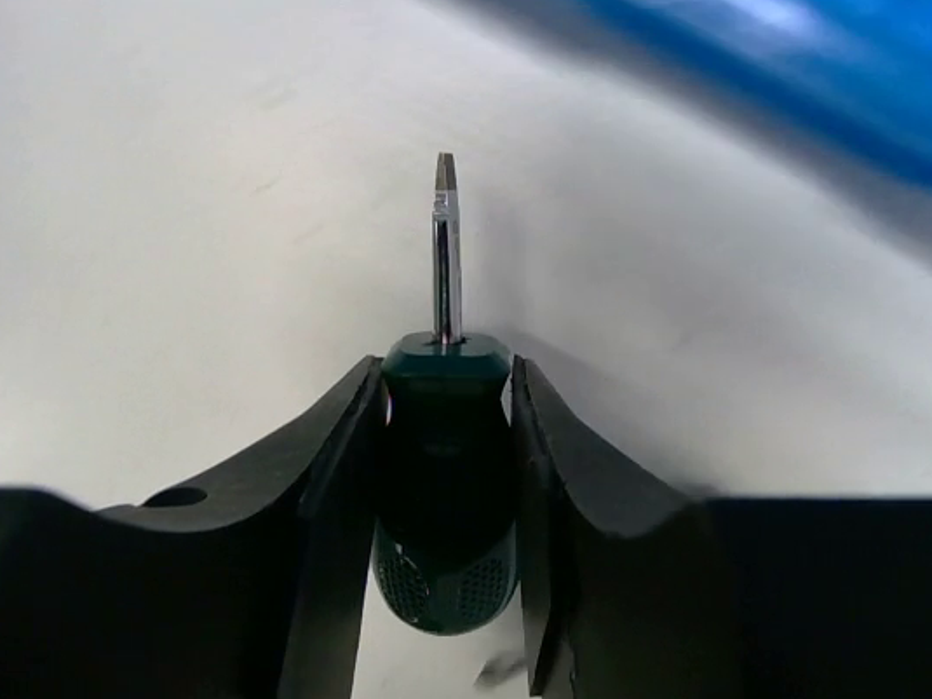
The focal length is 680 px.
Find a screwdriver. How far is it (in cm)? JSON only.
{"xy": [446, 480], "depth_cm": 12.8}
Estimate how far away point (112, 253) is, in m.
0.203
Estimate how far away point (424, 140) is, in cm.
17.5
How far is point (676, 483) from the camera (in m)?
0.188
